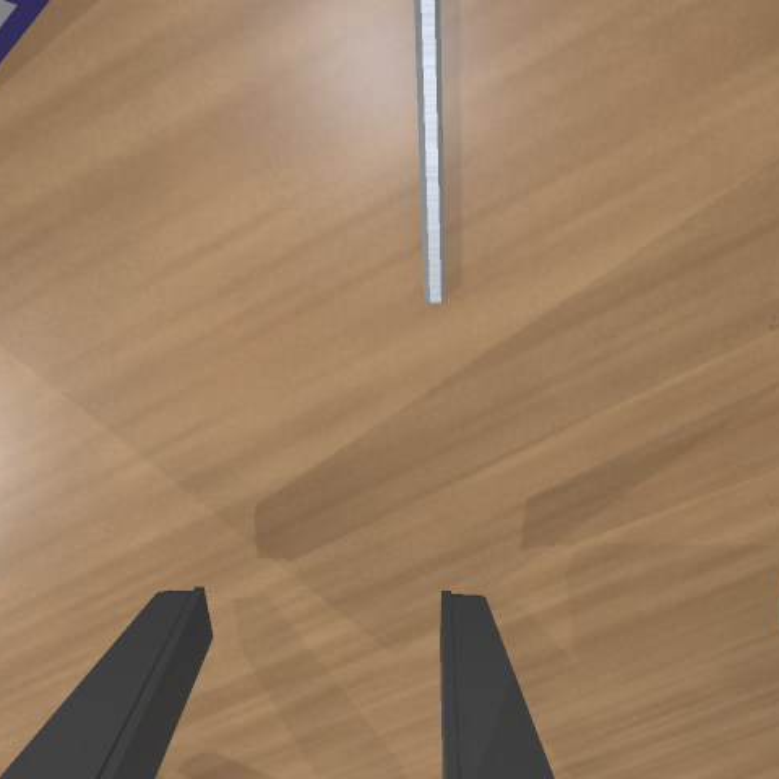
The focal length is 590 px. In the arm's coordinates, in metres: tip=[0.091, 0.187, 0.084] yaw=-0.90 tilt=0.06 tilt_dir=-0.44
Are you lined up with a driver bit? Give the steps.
Driver bit: pixel (430, 146)
Where the gripper would land: (332, 565)
Error right in the picture ≈ 0.017 m
Error up in the picture ≈ 0.070 m
Picture right, in the arm's axes = (cos(yaw), sin(yaw)) = (cos(-0.90), sin(-0.90)) = (0.622, -0.783)
Picture up, in the arm's axes = (-sin(yaw), cos(yaw)) = (0.783, 0.622)
Move = error right × picture right + error up × picture up = 0.017 × (0.622, -0.783) + 0.070 × (0.783, 0.622) = (0.065, 0.030) m
Target = tip + move = (0.091, 0.187) + (0.065, 0.030) = (0.156, 0.217) m
Distance to move = √(0.065² + 0.030²) = 0.072 m
Lined up (within 0.02 m)? 0.072 ≥ 0.02, so no
